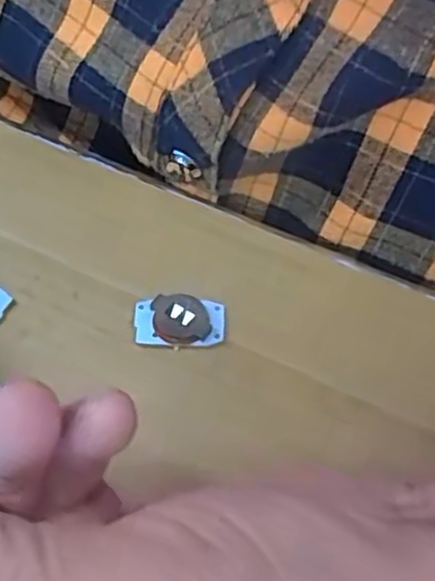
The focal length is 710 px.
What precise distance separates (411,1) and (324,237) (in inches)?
3.54

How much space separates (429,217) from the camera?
0.242 m

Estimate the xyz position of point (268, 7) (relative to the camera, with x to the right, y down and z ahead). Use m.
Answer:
(0.015, -0.084, 0.220)

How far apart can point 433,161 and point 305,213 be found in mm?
52

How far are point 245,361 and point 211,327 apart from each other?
0.052 feet

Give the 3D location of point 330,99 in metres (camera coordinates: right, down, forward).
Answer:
(0.032, -0.055, 0.212)

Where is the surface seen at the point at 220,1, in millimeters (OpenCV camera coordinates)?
(1, -88, 223)

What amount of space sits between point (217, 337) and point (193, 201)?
0.061 metres

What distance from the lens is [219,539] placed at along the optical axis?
0.117m

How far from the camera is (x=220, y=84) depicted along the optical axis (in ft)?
0.731

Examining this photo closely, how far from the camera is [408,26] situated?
0.196 metres

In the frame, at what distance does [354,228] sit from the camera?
10.09 inches

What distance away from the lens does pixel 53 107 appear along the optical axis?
313 millimetres

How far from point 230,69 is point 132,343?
9.2 centimetres

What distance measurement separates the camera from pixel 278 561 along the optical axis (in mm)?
116

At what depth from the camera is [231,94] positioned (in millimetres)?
222

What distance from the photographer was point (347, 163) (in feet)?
0.805

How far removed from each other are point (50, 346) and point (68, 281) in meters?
0.025
